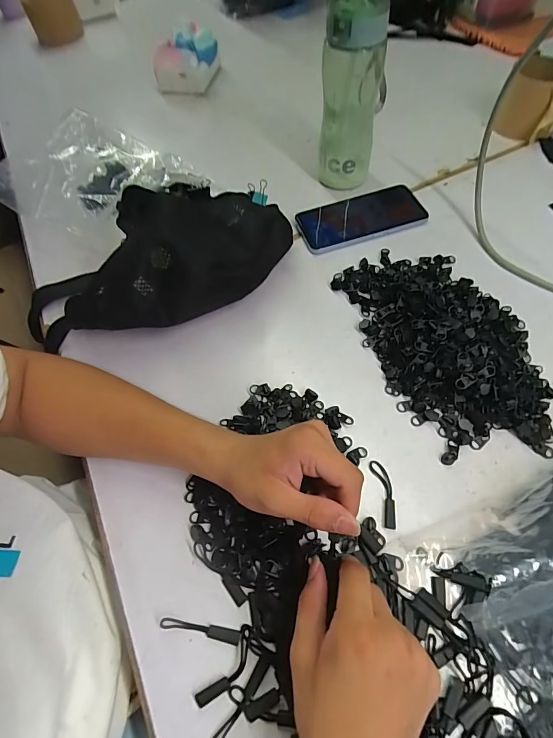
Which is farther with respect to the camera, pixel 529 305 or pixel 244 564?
pixel 529 305

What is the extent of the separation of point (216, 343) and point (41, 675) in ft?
1.022

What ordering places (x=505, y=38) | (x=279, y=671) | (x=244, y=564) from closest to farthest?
(x=279, y=671), (x=244, y=564), (x=505, y=38)

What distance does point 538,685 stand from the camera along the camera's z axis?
0.259 m

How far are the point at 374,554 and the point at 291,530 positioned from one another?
69 millimetres

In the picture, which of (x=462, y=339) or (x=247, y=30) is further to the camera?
(x=247, y=30)

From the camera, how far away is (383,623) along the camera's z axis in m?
0.221

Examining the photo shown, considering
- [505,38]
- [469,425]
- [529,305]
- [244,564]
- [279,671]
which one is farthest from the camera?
[505,38]

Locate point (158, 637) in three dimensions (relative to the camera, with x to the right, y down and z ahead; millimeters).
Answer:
(-89, 202, 289)

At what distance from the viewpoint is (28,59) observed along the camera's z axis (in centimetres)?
90.1

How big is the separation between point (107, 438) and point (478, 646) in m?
0.317

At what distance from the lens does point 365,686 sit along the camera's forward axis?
20.4cm

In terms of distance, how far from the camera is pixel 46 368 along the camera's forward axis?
33.0 centimetres

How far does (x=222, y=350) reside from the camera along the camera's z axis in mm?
420

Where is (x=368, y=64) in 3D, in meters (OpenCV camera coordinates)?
(0.107, -0.353, 0.446)

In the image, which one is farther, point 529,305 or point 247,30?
point 247,30

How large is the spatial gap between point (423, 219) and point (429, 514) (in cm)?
36.2

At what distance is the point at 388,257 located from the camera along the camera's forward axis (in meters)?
0.470

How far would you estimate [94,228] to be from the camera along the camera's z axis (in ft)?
1.685

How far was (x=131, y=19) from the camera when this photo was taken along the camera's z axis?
86.4cm

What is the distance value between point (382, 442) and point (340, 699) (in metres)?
0.199

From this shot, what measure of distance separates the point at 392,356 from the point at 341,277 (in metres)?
0.120

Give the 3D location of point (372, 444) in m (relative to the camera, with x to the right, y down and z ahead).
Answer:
(0.090, 0.071, 0.359)
